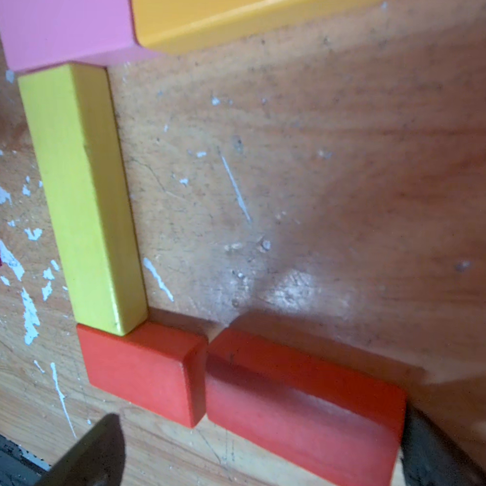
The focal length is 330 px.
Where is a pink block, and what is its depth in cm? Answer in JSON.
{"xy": [61, 3], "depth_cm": 9.7}
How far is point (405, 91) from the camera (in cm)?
7.7
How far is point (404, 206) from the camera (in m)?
0.084
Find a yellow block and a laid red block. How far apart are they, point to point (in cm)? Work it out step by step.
Yellow block: at (64, 93), depth ≈ 10.9 cm
Laid red block: at (326, 415), depth ≈ 9.2 cm
Difference in the image plane ≈ 12.3 cm
Depth difference = 10.9 - 9.2 = 1.7 cm
Distance = sqrt(difference in the image plane^2 + depth difference^2) = sqrt(12.3^2 + 1.7^2) = 12.4 cm
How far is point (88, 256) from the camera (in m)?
0.125
